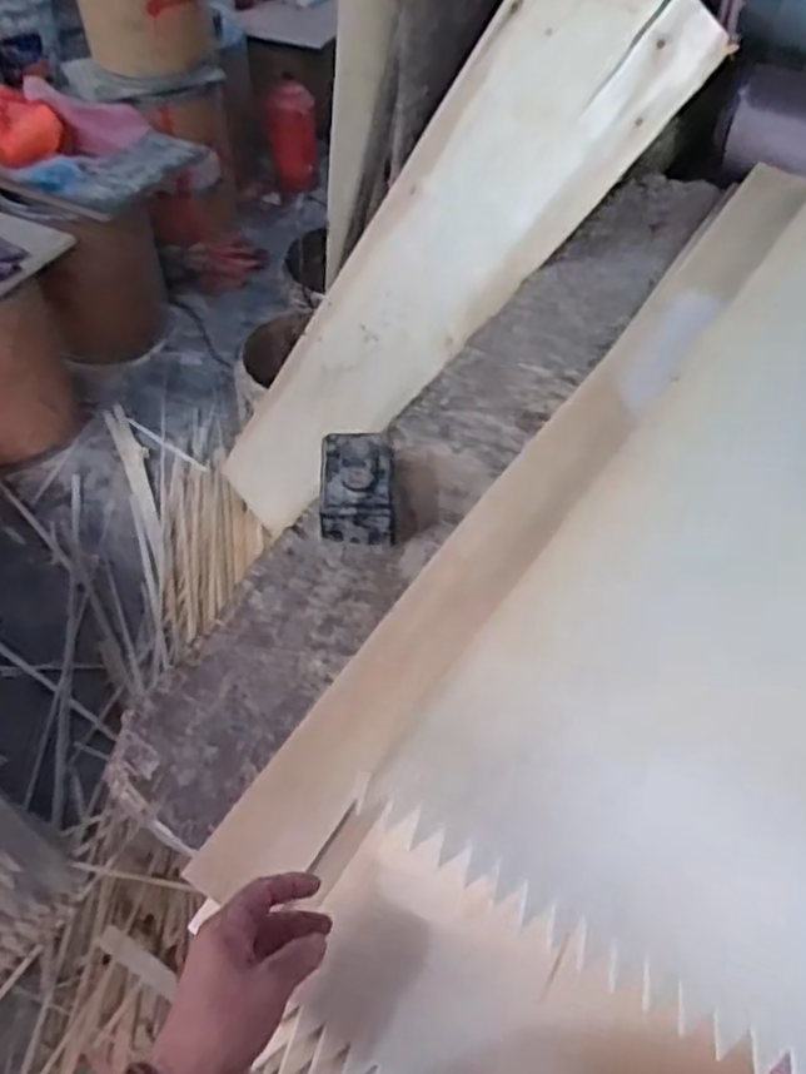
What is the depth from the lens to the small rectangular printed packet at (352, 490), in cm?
79.6
